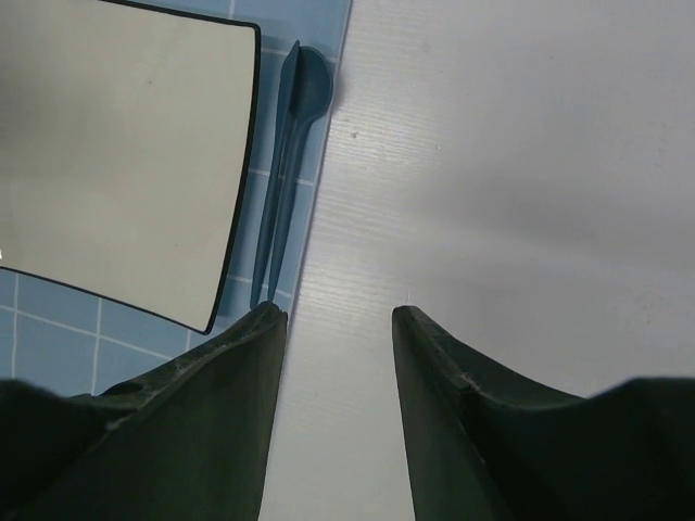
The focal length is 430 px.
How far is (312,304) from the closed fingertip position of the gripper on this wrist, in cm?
17.1

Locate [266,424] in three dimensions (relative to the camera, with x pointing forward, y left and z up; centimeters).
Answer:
(11.8, 2.2, -4.7)

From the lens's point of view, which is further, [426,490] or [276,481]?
[276,481]

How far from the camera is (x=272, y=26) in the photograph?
0.939 feet

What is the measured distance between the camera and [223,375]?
0.274 feet

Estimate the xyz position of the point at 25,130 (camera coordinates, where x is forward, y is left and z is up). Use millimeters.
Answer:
(329, 249, 99)

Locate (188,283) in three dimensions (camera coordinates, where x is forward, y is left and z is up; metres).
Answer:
(0.321, 0.118, -0.020)

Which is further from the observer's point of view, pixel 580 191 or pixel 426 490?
pixel 580 191

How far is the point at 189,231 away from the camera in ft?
1.04

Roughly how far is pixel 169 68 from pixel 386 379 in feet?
0.89

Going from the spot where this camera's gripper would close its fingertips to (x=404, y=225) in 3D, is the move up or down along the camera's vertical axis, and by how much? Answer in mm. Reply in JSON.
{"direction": "up", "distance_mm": 41}

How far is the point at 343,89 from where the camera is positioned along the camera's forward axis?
0.936 feet

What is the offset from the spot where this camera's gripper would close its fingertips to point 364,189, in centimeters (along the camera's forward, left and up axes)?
(14.6, -1.6, 6.6)

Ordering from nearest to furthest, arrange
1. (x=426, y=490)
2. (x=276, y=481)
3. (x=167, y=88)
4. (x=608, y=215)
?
(x=426, y=490) → (x=608, y=215) → (x=167, y=88) → (x=276, y=481)

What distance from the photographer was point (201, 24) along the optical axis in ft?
0.92

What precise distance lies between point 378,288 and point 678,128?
21.0 centimetres

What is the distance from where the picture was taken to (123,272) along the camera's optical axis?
0.33m

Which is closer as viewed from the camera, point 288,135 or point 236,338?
point 236,338

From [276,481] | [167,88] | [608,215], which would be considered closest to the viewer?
[608,215]

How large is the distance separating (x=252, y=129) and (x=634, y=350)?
0.30m

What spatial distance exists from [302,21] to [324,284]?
0.593ft

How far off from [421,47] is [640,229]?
181mm

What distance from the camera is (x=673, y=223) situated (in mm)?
264

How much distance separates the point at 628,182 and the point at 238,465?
28.1cm

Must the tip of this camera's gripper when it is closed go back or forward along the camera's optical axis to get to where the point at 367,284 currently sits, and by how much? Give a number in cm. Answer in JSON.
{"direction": "forward", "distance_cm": 15.8}

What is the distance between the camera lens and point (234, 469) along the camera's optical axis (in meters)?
0.08

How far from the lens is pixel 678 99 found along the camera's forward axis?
0.25 meters
